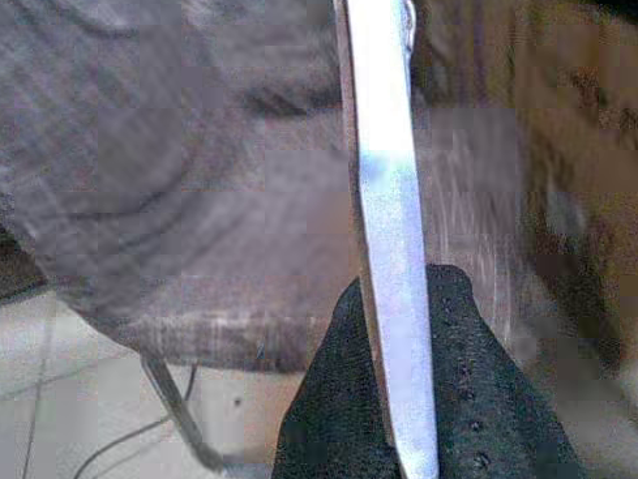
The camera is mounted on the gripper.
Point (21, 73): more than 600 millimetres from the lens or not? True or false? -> False
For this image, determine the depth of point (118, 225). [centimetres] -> It's 54.4 centimetres away.
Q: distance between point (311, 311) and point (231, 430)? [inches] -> Around 19.1 inches, point to point.
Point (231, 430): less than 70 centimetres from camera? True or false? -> False
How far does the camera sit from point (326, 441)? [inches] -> Estimated at 2.4 inches.
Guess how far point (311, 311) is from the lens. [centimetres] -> I'd say 50.3 centimetres.
